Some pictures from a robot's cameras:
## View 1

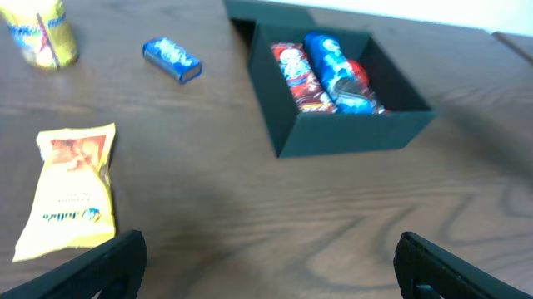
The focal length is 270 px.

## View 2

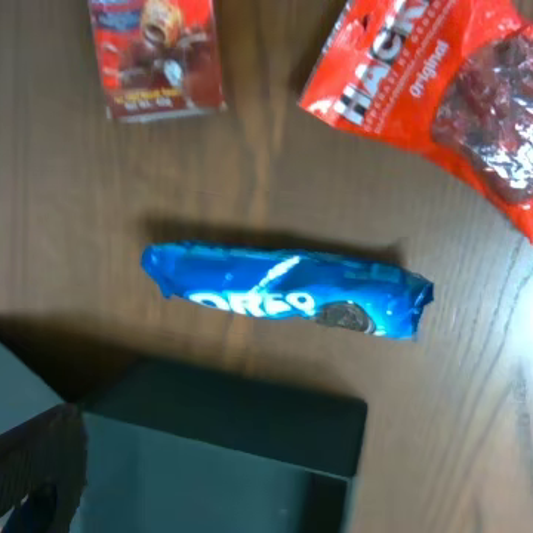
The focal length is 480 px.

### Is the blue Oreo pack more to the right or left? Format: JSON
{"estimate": "right"}

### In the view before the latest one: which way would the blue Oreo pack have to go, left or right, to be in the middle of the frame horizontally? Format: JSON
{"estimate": "right"}

